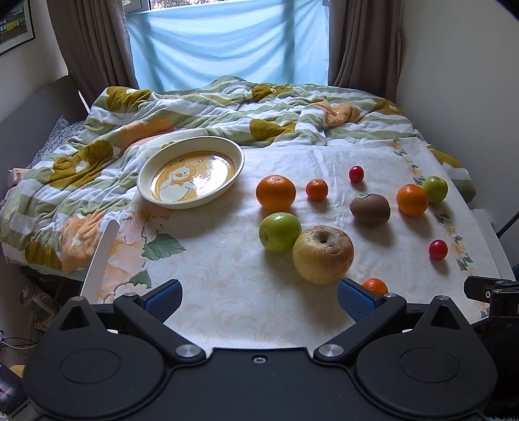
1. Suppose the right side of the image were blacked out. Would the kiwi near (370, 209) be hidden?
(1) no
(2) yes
(2) yes
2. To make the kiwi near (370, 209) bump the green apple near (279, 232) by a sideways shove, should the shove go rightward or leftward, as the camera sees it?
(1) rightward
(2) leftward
(2) leftward
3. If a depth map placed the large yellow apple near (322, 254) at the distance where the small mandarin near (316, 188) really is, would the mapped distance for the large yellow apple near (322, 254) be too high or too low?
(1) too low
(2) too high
(2) too high
